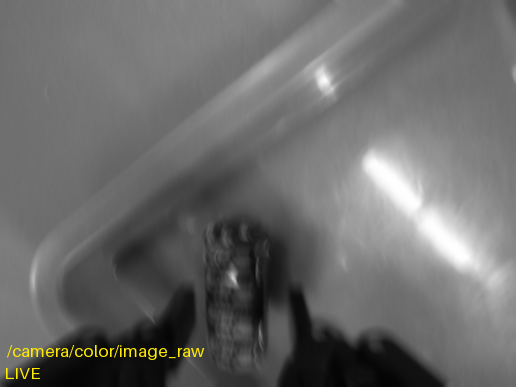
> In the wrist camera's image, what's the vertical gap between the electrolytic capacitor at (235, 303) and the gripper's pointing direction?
Up: 0.020 metres
